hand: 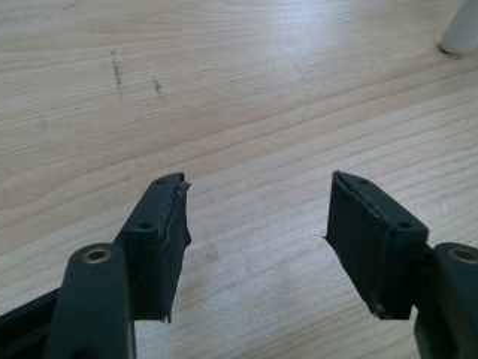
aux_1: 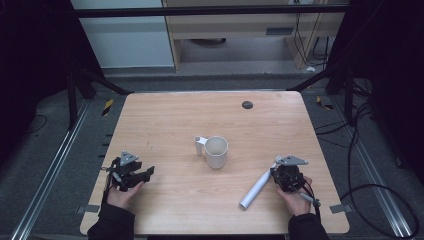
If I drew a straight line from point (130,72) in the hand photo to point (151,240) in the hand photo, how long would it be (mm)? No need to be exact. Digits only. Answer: 144
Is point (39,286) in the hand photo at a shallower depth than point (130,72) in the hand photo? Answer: Yes
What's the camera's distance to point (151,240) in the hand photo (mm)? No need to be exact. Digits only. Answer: 71
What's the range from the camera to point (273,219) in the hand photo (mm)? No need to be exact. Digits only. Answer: 148
